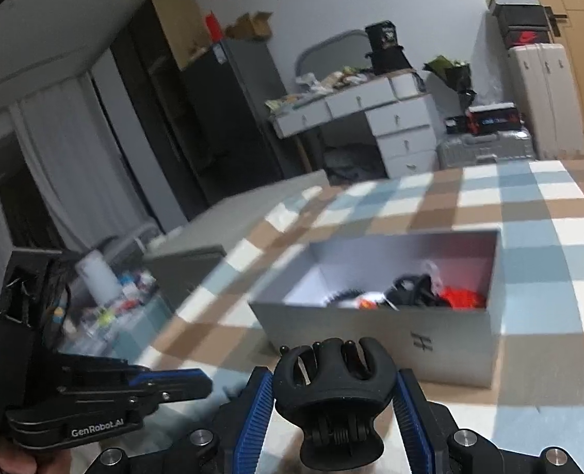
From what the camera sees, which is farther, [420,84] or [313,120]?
[313,120]

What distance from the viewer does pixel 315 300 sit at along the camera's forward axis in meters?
0.311

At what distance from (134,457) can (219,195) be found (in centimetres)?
267.4

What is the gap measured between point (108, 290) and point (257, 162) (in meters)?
1.365

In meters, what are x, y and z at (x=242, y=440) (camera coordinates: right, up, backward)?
(-0.015, -0.053, -0.071)

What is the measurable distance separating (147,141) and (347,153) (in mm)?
1888

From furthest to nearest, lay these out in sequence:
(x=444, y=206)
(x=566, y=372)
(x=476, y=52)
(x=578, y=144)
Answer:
1. (x=476, y=52)
2. (x=578, y=144)
3. (x=444, y=206)
4. (x=566, y=372)

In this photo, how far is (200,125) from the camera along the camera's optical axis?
2.259 metres

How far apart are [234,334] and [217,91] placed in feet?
6.833

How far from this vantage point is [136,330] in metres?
0.823

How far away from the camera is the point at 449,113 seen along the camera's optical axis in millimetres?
1745

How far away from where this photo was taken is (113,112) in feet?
8.942

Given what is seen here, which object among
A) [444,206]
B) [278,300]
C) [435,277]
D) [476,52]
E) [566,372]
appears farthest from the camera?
[476,52]

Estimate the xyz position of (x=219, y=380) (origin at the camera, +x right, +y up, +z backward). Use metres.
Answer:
(-0.073, -0.134, -0.277)

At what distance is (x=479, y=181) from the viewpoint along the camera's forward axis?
45.5 centimetres

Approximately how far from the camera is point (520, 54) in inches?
40.72

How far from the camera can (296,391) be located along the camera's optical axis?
10.1 centimetres

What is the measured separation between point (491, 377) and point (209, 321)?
1.116 ft

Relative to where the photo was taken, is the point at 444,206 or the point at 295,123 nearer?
the point at 444,206

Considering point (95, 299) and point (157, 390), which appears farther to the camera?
point (95, 299)

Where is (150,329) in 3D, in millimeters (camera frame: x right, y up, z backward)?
(-429, -255, -853)

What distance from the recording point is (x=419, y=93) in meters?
1.542

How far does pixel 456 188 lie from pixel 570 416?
16.47 inches
